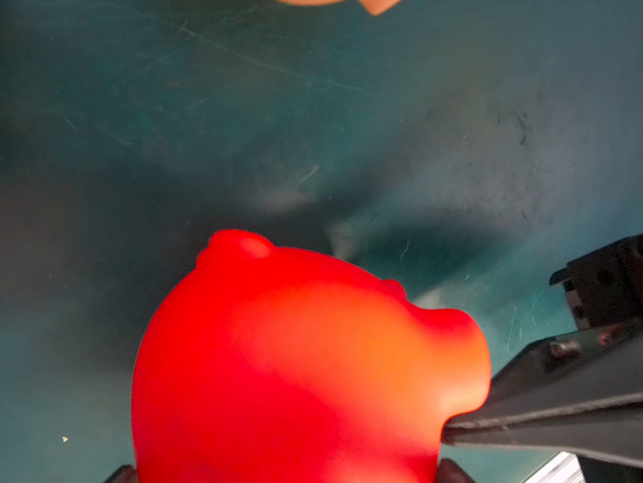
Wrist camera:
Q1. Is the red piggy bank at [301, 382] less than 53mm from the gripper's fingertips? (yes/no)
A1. Yes

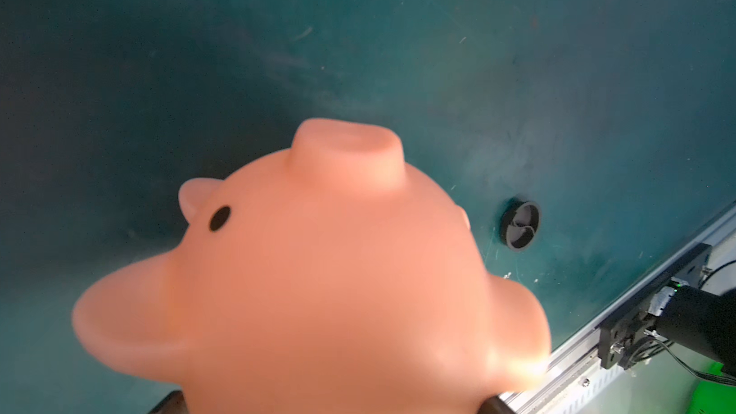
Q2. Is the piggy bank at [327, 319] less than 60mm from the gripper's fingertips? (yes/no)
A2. Yes

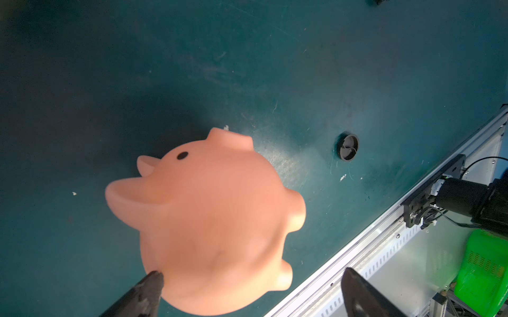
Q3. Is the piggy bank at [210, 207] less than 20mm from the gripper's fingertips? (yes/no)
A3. No

